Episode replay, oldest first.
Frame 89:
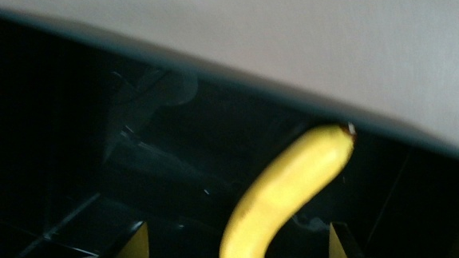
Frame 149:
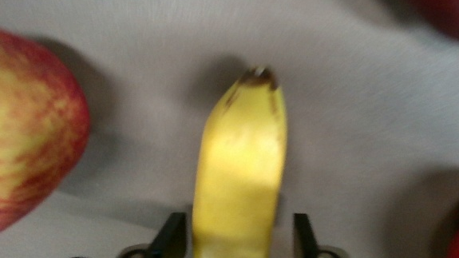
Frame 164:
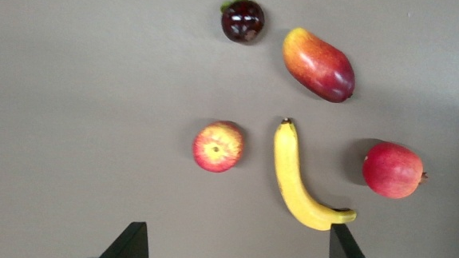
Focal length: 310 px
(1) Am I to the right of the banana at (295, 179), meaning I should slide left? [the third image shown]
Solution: No.
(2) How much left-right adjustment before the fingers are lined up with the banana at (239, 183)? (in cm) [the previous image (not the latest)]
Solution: right by 0.3
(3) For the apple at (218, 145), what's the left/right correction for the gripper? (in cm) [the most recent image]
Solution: left by 4.5
